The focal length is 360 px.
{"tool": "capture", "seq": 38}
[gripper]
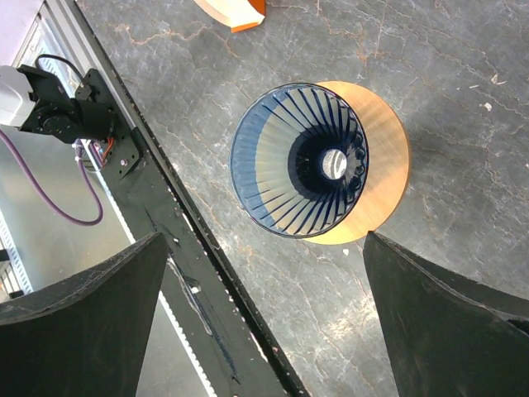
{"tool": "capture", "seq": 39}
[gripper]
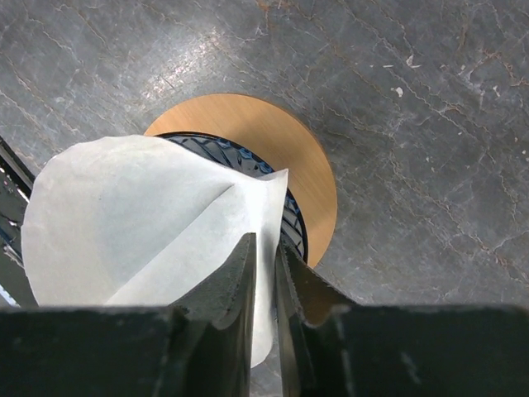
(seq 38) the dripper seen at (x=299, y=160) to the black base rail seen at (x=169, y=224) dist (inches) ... 13.0
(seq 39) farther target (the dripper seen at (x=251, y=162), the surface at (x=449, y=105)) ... surface at (x=449, y=105)
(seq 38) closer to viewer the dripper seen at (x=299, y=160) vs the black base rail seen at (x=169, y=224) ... dripper
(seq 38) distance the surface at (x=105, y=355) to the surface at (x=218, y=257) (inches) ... 17.0
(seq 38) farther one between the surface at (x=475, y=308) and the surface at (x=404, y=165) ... surface at (x=404, y=165)
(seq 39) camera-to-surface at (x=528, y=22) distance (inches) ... 10.6
